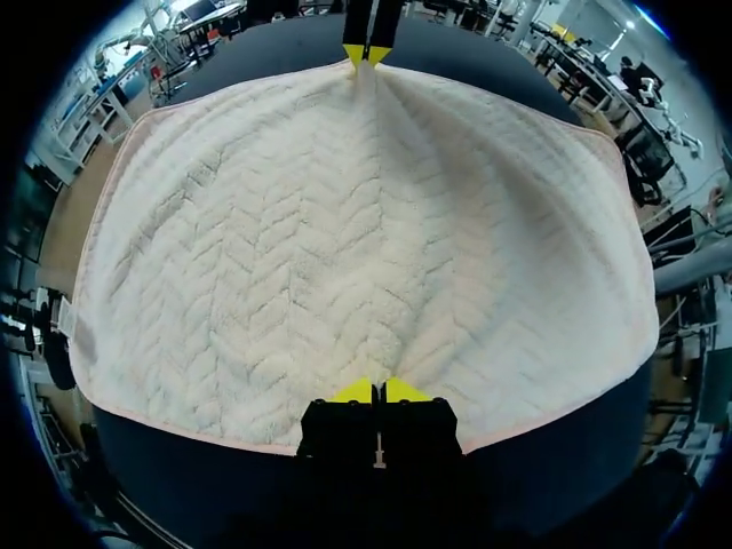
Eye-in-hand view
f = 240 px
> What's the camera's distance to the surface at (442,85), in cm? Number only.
18.0
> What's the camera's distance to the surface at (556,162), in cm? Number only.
17.6
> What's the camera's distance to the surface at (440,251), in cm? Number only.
13.8
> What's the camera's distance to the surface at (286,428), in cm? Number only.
11.0
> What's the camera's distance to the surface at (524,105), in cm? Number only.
19.8
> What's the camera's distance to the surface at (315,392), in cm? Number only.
11.7
